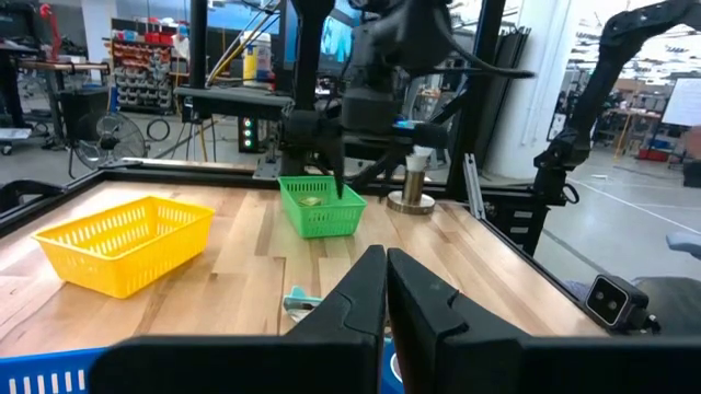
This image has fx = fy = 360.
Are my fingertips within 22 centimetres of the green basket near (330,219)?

no

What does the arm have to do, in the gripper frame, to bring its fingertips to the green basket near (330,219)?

4.8 centimetres left, 16.2 centimetres down and 41.4 centimetres forward

